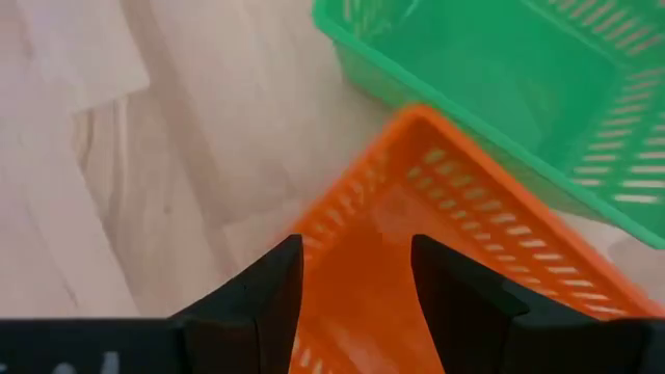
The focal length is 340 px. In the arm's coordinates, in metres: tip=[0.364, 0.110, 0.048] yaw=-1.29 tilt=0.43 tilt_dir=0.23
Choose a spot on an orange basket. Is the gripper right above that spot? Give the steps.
Orange basket: pixel (426, 186)
Spot straight below the gripper: (350, 234)
Offset right in the picture ≈ 0.034 m
Offset up in the picture ≈ 0.023 m
Picture right, in the arm's axes = (cos(yaw), sin(yaw)) = (cos(-1.29), sin(-1.29)) = (0.277, -0.961)
Picture up, in the arm's axes = (-sin(yaw), cos(yaw)) = (0.961, 0.277)
Move = offset right * picture right + offset up * picture up = 0.034 * (0.277, -0.961) + 0.023 * (0.961, 0.277) = (0.032, -0.026) m
Goal = tip + move = (0.364, 0.110) + (0.032, -0.026) = (0.396, 0.084) m
Distance to move = sqrt(0.032^2 + (-0.026)^2) = 0.041 m
Lined up (within 0.02 m)? 0.041 >= 0.02, so no
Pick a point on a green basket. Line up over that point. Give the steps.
Green basket: pixel (538, 69)
Spot straight below the gripper: (350, 234)
Offset right in the picture ≈ 0.097 m
Offset up in the picture ≈ 0.083 m
Picture right, in the arm's axes = (cos(yaw), sin(yaw)) = (cos(-1.29), sin(-1.29)) = (0.277, -0.961)
Picture up, in the arm's axes = (-sin(yaw), cos(yaw)) = (0.961, 0.277)
Move = offset right * picture right + offset up * picture up = 0.097 * (0.277, -0.961) + 0.083 * (0.961, 0.277) = (0.107, -0.070) m
Goal = tip + move = (0.364, 0.110) + (0.107, -0.070) = (0.471, 0.040) m
Distance to move = sqrt(0.107^2 + (-0.070)^2) = 0.128 m
Lined up to begin with (within 0.02 m)? 0.128 >= 0.02, so no
